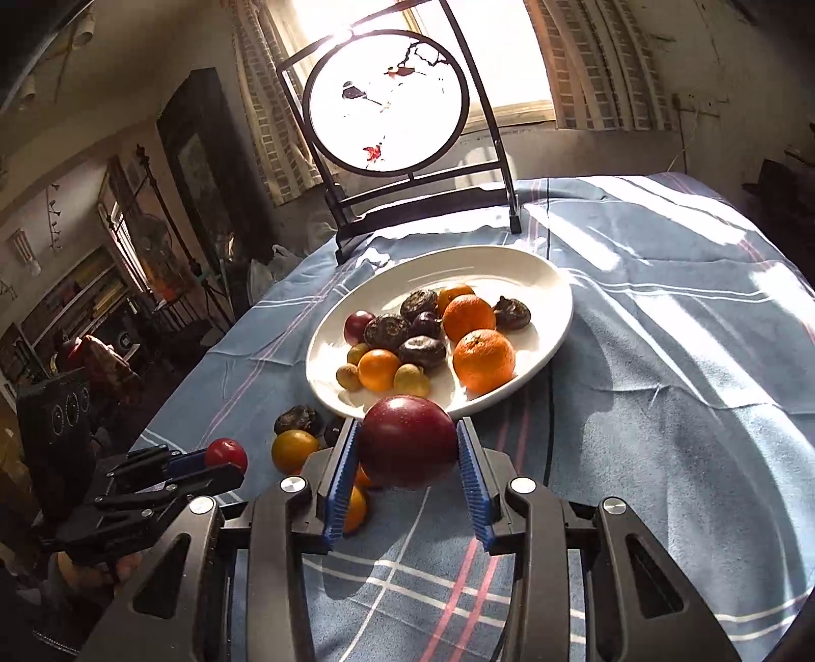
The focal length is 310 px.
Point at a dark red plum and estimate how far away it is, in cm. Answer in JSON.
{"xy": [408, 443], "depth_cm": 11.1}
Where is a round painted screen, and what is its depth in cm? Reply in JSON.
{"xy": [385, 102], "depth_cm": 42.9}
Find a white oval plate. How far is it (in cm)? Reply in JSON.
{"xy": [510, 265], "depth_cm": 32.5}
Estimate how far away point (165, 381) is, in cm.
234.9
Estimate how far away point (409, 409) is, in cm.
11.7
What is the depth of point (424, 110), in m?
0.432
